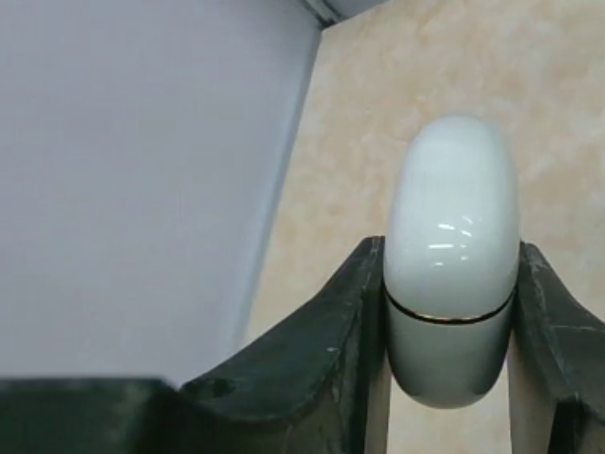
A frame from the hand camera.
Out of the spot at pixel (5, 255) and the spot at pixel (257, 127), which one is the farther away? Format: JSON
=> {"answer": "spot at pixel (257, 127)"}
Quick one: depth of the spot at pixel (337, 66)? (in millimeters) No need to be exact. Format: JSON
=> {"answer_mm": 764}
Now determine: the spot at pixel (267, 381) or the spot at pixel (191, 336), which is farther from the camera? Format: JSON
=> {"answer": "spot at pixel (191, 336)"}
the depth at the spot at pixel (304, 393)? (in millimeters) No need to be exact. Format: JSON
=> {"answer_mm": 74}
Tell me how far into the scene the spot at pixel (21, 74) sits, measured from the camera. (in millimeters) No need to be exact. Format: JSON
=> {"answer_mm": 601}
What is the direct line distance between the spot at pixel (191, 336) and the spot at pixel (267, 381)? (in millimeters) No need to be exact. Format: JSON
=> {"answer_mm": 605}
